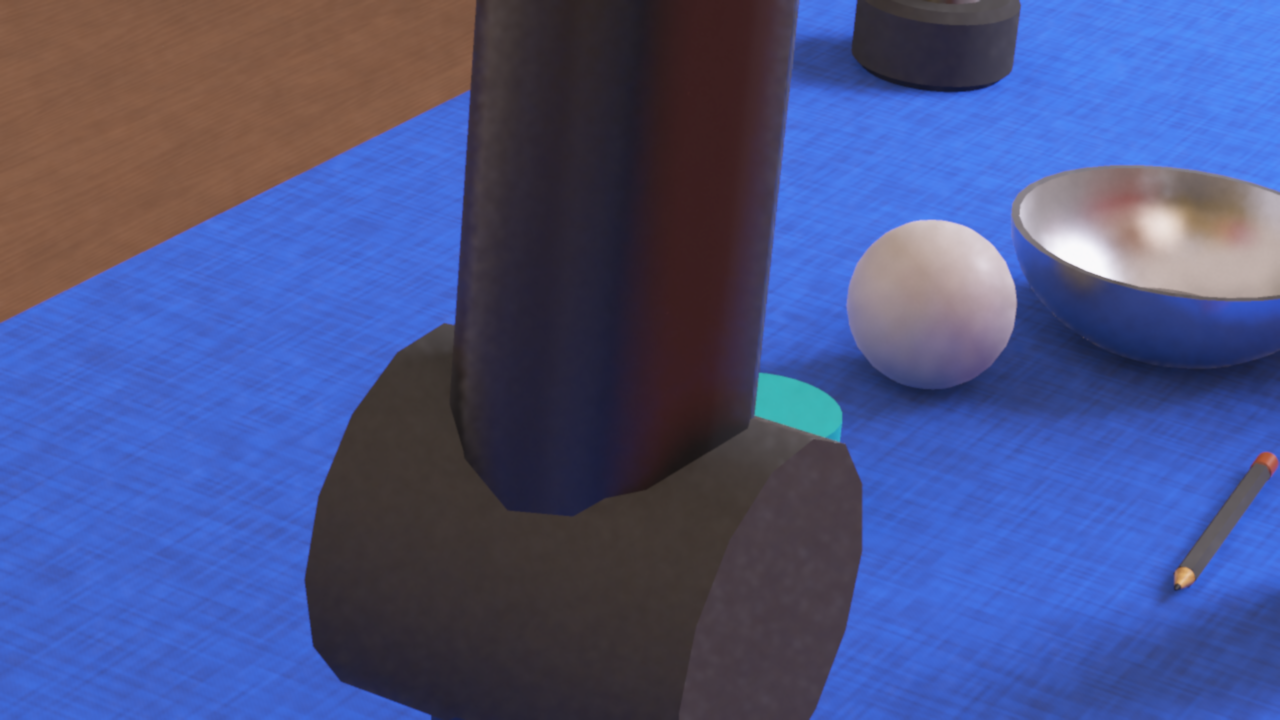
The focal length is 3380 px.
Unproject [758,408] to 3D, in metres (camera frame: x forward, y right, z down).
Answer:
(1.047, 0.037, 0.015)

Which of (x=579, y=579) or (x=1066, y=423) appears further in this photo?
(x=1066, y=423)

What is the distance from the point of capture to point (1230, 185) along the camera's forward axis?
1226 millimetres

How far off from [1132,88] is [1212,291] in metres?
0.23

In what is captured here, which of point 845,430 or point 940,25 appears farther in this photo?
point 940,25

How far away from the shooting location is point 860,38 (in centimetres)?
141.3

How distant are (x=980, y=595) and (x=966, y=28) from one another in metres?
0.43

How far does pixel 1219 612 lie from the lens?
101.4cm

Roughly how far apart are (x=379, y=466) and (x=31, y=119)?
2.33 metres

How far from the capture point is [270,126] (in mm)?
3065

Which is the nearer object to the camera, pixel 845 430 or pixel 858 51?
pixel 845 430

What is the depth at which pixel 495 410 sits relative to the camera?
2.443ft

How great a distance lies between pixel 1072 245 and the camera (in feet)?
4.00

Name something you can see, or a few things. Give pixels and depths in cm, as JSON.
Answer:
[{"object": "bowl", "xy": [1155, 251], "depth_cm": 123.0}]

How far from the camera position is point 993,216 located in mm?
1284

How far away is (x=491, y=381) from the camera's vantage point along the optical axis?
0.74 metres

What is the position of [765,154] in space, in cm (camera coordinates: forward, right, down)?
(72.7, 2.7, -4.4)

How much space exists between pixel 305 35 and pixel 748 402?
2.58 metres
